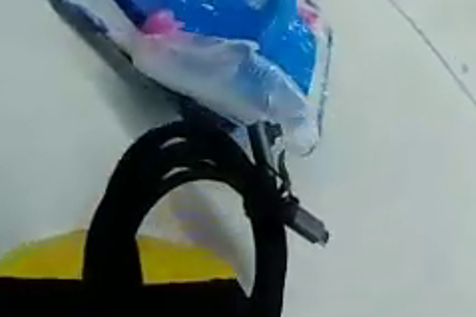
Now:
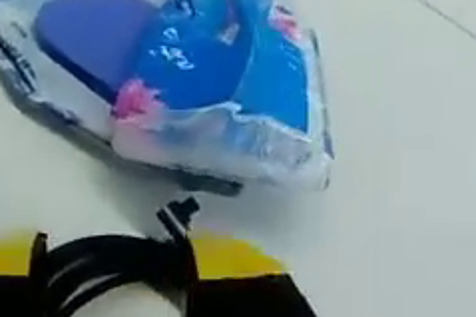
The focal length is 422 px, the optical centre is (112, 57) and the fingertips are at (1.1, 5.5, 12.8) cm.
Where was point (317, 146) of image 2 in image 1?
[311, 118]
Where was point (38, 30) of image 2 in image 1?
out of view
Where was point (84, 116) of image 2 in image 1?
[112, 28]
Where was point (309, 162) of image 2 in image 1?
[301, 126]
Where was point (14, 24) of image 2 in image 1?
out of view
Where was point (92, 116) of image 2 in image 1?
[119, 30]
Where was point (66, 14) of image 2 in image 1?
out of view
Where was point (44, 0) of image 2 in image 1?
out of view
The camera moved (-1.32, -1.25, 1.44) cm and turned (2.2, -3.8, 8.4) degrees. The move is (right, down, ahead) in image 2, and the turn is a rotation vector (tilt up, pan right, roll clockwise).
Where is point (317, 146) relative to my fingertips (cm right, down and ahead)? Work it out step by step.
Same point in image 1: (311, 118)
Lens distortion: too large to triangulate
Estimated depth: about 14.8 cm
Right of the camera: about 8.0 cm
Down from the camera: about 3.4 cm
From the fingertips = (right, down, depth) - fingertips = (8.0, 3.4, 14.8) - (1.1, 5.5, 12.8) = (6.9, -2.1, 2.0) cm
Would the fingertips close on that exact spot? no
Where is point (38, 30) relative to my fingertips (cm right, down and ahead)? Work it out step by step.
Same point in image 1: out of view, so can't triangulate
Estimated depth: about 22.3 cm
Right of the camera = (x - centre x) * depth / focal length = (38 - 112) * 22.3 / 422 = -3.9 cm
Down from the camera = (y - centre y) * depth / focal length = (30 - 57) * 22.3 / 422 = -1.4 cm
From the fingertips = (right, down, depth) - fingertips = (-3.9, -1.4, 22.3) - (1.1, 5.5, 12.8) = (-5.0, -6.9, 9.5) cm
Would the fingertips close on that exact spot? no
